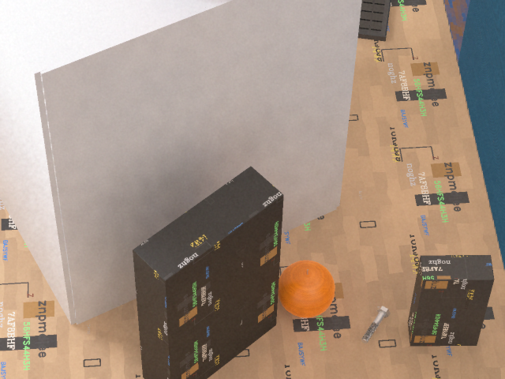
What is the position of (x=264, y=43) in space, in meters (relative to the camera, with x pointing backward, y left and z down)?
(-1.783, -0.015, -0.175)

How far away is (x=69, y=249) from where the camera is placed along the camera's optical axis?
1.892m

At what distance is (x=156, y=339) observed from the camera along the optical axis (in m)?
1.859

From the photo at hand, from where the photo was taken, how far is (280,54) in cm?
181.6

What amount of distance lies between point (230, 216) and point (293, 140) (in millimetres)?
230

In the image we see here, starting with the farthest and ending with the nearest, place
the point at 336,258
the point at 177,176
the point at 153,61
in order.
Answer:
the point at 336,258, the point at 177,176, the point at 153,61

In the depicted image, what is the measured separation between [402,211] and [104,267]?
46.2 cm

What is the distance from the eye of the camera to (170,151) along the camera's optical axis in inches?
72.77

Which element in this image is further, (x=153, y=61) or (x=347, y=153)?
(x=347, y=153)

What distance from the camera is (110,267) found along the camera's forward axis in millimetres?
1971

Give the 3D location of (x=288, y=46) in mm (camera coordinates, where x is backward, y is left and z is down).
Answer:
(-1813, -44, -173)

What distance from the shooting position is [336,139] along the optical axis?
2021 millimetres

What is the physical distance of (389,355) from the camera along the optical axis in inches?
79.22

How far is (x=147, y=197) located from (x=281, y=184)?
0.726 ft

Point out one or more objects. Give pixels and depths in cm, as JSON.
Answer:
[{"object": "bolt", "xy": [375, 323], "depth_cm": 202.8}]

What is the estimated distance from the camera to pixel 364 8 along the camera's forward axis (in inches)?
93.65

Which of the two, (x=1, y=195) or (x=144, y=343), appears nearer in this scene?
(x=144, y=343)

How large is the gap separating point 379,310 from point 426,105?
390 millimetres
